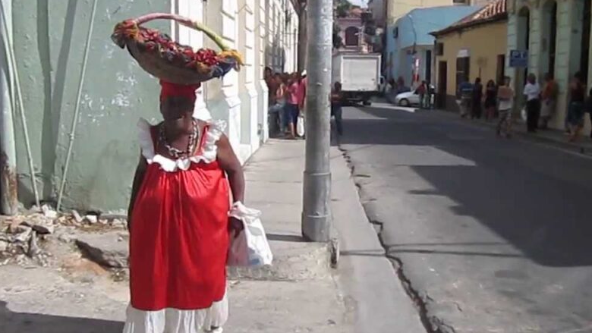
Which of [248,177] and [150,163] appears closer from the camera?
[150,163]

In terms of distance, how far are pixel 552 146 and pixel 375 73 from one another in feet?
77.5

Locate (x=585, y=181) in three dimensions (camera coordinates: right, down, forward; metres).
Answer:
(4.49, 0.24, 11.17)

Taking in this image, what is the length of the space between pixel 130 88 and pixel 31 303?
2232 mm

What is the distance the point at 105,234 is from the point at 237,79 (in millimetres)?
5906

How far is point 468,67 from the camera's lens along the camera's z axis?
3373cm

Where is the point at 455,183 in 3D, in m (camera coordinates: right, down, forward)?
(2.34, 0.26, 10.57)

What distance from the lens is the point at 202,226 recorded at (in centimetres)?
362

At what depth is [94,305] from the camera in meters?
4.79

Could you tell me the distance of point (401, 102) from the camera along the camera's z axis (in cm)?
4260

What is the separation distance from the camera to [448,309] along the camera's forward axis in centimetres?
511

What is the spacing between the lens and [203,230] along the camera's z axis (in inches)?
143

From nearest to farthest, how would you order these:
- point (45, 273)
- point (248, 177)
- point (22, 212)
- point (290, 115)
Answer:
point (45, 273) → point (22, 212) → point (248, 177) → point (290, 115)

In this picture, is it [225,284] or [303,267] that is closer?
[225,284]

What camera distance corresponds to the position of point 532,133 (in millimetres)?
20134

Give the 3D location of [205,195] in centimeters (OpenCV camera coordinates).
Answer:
(-46, 14, 363)

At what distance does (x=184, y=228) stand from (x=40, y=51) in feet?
11.2

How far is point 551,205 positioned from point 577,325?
431cm

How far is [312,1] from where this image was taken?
609cm

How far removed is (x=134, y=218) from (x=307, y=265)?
2.27 metres

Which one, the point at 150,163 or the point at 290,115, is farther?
the point at 290,115

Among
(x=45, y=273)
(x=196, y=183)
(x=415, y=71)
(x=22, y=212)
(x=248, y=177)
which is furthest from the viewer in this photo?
(x=415, y=71)

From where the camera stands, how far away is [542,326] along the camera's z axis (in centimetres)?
478
